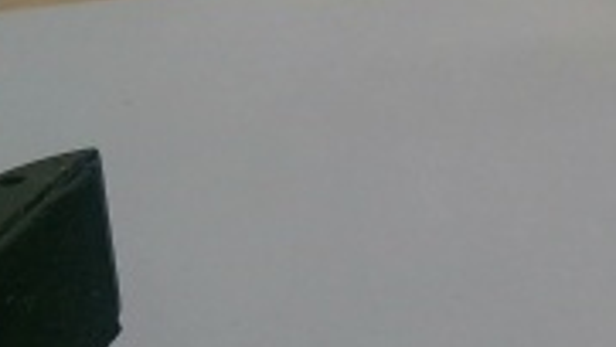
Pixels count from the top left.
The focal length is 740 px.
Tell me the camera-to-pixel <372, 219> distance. Around 24.0 centimetres
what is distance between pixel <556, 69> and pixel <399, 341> Around 18.7 centimetres
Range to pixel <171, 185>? Around 26.4 centimetres
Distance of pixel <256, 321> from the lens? Around 20.5 centimetres
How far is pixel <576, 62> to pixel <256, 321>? Around 21.0 centimetres
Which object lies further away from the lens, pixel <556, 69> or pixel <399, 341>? Pixel <556, 69>
